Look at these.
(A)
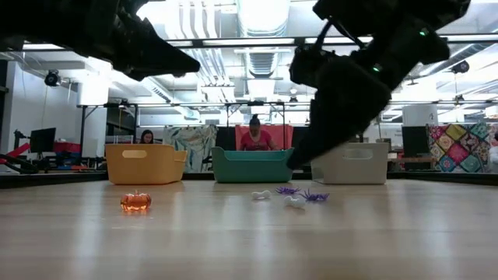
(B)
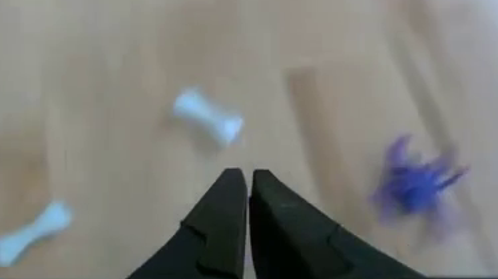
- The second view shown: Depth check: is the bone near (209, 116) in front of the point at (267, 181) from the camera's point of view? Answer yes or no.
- No
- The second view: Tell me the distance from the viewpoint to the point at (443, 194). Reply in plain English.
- Its depth is about 14.5 centimetres.
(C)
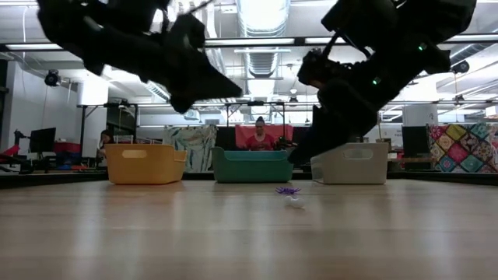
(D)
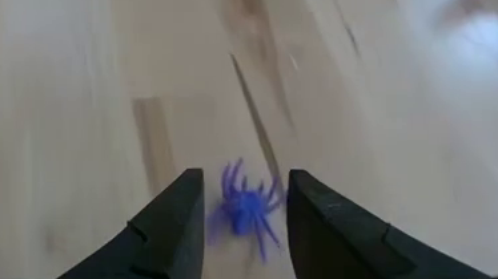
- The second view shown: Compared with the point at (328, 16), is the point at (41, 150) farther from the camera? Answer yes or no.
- No
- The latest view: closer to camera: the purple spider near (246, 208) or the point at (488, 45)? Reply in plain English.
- The purple spider near (246, 208) is the nearer one.
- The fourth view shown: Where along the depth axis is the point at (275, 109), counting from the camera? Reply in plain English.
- 17.1 centimetres or so.
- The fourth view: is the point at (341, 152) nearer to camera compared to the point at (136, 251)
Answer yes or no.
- No
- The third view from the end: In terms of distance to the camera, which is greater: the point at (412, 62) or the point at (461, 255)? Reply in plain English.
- It would be the point at (412, 62).
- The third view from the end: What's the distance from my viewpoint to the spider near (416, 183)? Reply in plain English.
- Around 14.6 centimetres.
